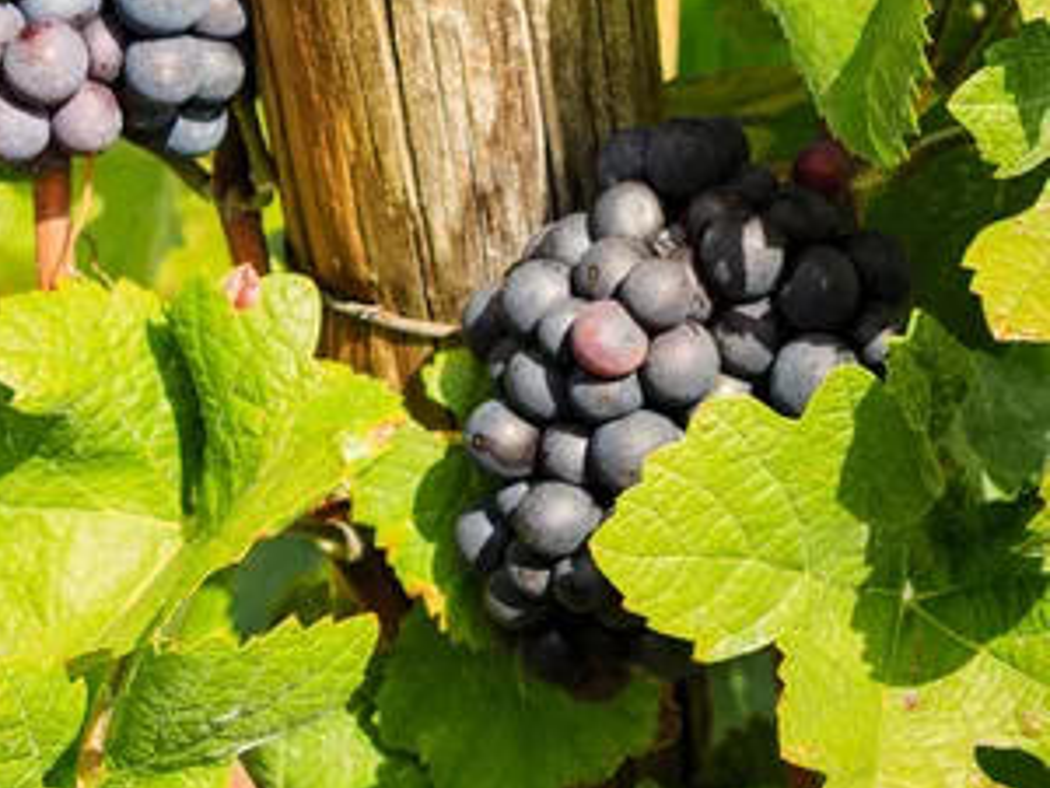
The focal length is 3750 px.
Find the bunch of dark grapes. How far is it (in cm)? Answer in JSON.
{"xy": [649, 358], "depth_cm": 74.2}
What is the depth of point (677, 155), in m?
0.760
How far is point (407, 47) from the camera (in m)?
0.772
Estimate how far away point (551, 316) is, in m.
0.753
